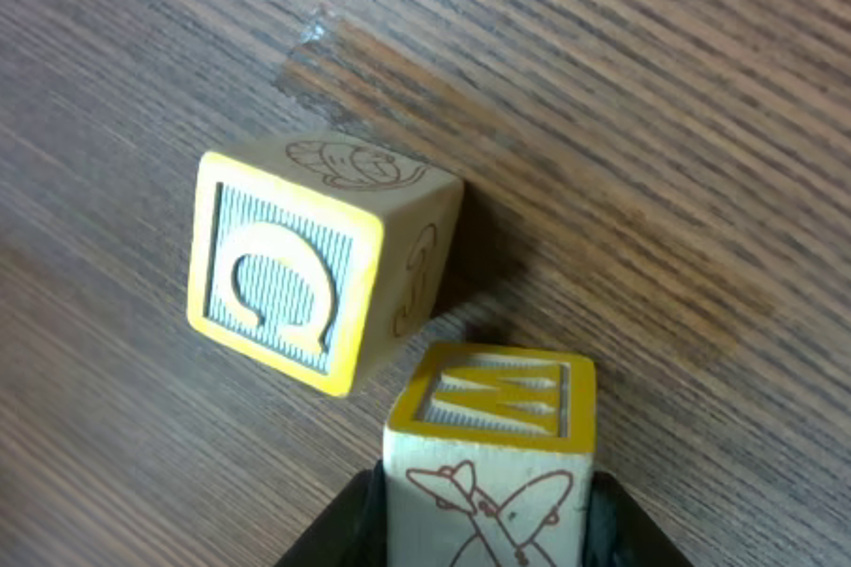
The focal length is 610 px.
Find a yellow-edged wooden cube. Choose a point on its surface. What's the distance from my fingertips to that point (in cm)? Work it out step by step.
Where the fingertips would meet: pixel (489, 501), depth ≈ 9.5 cm
Yellow-edged wooden cube: pixel (489, 432), depth ≈ 8.7 cm
Forward = object depth − fingertip depth = 8.7 − 9.5 = -0.8 cm
Right of the fingertips ≈ 0.0 cm
Down from the fingertips ≈ -1.3 cm
Distance = √(forward² + right² + down²) = √((-0.8)² + 0.0² + (-1.3)²) = 1.5 cm
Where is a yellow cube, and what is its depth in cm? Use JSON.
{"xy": [327, 214], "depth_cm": 7.9}
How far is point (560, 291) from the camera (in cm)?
10.5
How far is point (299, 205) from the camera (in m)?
0.08
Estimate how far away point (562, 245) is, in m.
0.10
